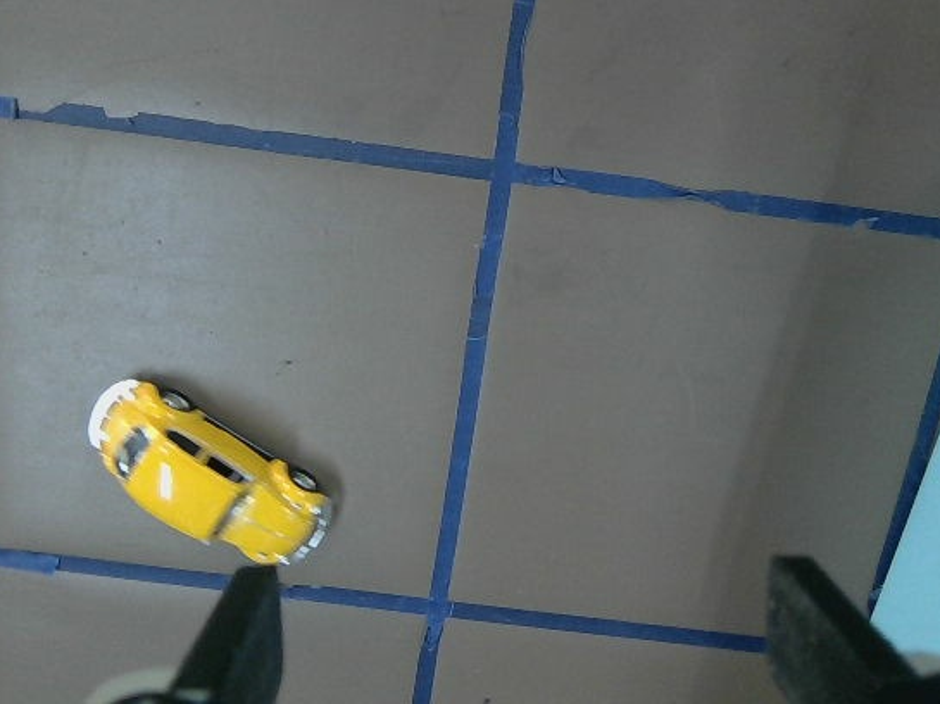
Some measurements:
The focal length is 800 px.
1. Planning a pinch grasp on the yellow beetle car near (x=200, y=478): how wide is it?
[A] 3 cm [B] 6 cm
B
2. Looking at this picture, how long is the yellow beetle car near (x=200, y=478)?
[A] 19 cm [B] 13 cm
B
